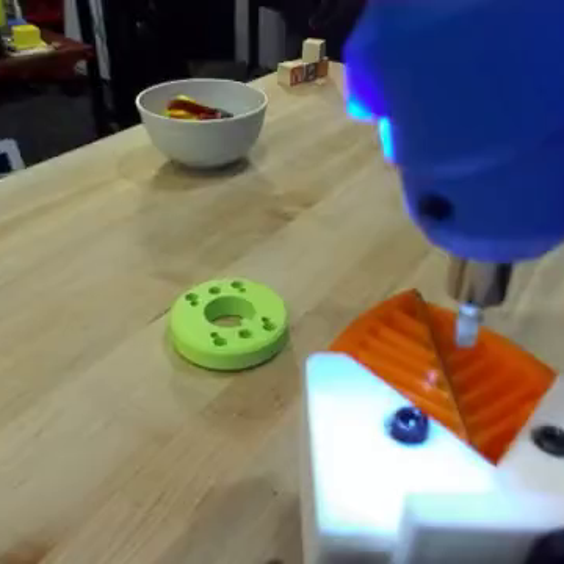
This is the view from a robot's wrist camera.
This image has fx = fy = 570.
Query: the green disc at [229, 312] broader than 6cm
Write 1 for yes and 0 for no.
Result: 1
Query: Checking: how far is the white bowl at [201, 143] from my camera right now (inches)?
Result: Approximately 24.5in.
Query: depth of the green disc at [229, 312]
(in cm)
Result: Somewhere near 44.7cm.
